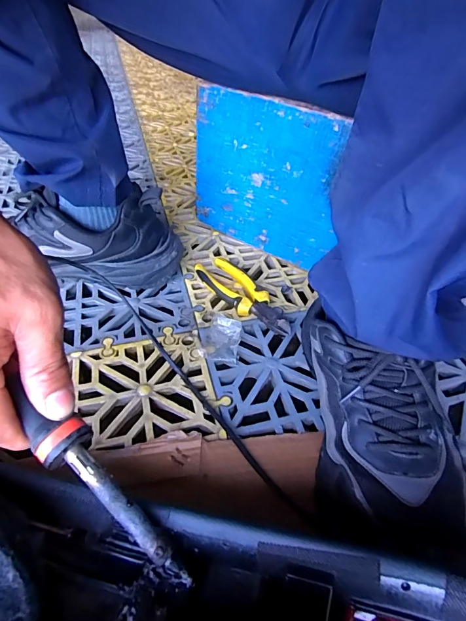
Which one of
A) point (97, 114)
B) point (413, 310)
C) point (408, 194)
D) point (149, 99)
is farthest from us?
point (149, 99)

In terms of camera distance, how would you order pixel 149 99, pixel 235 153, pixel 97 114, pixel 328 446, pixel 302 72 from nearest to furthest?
pixel 328 446 < pixel 302 72 < pixel 97 114 < pixel 235 153 < pixel 149 99

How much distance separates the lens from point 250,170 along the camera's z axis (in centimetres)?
48.5

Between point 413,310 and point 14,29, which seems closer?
point 413,310

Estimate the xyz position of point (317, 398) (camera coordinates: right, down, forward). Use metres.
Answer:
(0.082, 0.086, 0.367)

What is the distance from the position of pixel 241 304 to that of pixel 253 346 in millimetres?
51

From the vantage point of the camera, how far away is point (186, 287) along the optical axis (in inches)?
19.13

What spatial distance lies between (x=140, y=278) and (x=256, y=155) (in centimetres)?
21.1

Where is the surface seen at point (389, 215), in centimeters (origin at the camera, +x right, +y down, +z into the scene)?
(7.6, -4.6, 18.2)

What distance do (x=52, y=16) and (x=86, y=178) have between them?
0.142 metres

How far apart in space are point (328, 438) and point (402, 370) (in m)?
0.076

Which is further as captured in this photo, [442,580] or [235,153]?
[235,153]

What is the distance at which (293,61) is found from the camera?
324 millimetres

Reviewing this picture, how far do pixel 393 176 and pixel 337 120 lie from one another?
0.810ft

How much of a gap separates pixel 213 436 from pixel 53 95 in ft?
1.187

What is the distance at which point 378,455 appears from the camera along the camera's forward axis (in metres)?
0.258

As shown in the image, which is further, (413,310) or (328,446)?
(328,446)

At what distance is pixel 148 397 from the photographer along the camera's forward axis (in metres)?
0.365

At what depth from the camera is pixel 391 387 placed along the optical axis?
0.896 ft

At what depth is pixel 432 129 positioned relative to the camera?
0.514 ft

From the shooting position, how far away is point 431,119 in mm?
156

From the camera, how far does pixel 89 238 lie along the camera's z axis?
0.419 metres

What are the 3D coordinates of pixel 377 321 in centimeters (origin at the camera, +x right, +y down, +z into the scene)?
(9.1, 0.7, 23.7)
